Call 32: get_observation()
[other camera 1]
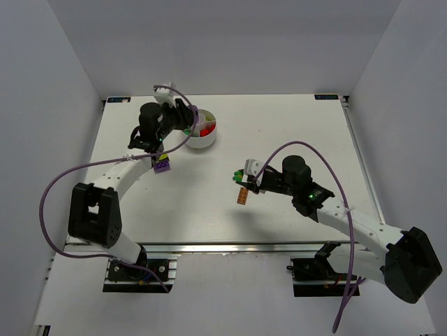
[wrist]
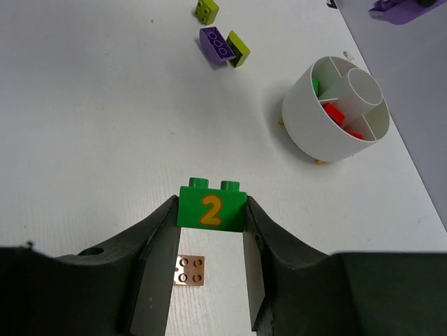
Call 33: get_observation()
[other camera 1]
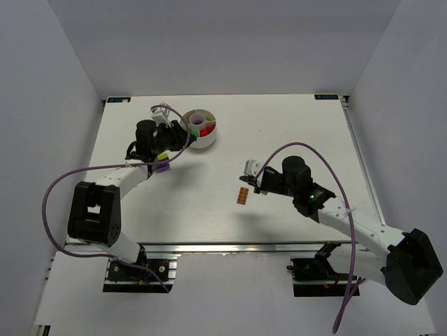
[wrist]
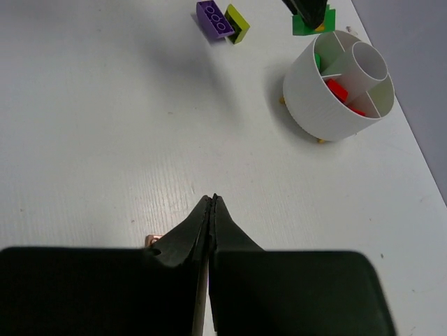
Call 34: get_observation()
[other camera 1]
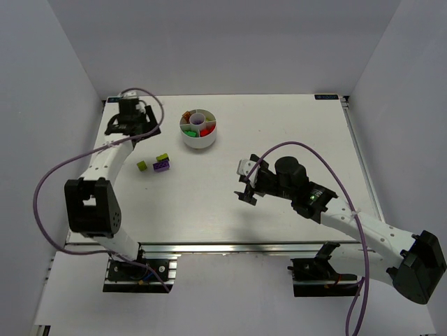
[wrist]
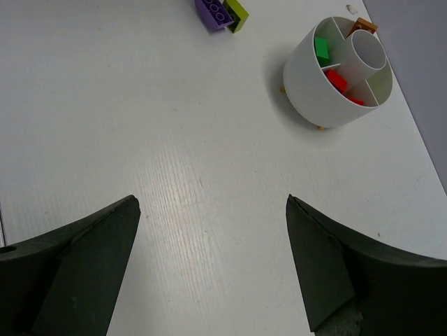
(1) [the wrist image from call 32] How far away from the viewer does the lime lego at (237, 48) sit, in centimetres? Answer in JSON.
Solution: {"value_cm": 43.5}
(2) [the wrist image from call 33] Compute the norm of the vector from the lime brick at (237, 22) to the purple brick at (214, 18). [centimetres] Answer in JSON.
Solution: {"value_cm": 3.6}
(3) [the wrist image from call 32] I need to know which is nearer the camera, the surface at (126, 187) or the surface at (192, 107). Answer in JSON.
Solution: {"value": "surface at (126, 187)"}
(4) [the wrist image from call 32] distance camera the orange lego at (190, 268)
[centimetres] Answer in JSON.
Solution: {"value_cm": 30.3}
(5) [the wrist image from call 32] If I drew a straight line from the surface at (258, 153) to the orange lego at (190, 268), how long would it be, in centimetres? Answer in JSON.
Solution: {"value_cm": 19.4}
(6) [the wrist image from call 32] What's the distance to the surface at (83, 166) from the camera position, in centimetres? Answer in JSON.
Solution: {"value_cm": 30.6}
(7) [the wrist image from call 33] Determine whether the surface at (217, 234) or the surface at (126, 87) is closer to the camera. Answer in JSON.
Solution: {"value": "surface at (217, 234)"}
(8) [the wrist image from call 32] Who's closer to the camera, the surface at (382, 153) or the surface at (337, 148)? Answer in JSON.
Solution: {"value": "surface at (337, 148)"}
